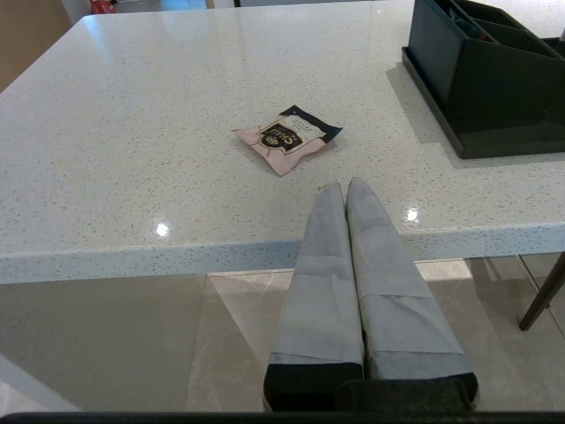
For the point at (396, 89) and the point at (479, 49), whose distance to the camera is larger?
the point at (396, 89)
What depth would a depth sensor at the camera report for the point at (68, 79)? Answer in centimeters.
roughly 53.6 centimeters
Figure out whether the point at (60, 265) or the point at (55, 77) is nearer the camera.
the point at (60, 265)
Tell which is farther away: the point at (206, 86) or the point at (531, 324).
the point at (531, 324)
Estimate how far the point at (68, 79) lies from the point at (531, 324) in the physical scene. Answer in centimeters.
roughly 130.6 centimeters
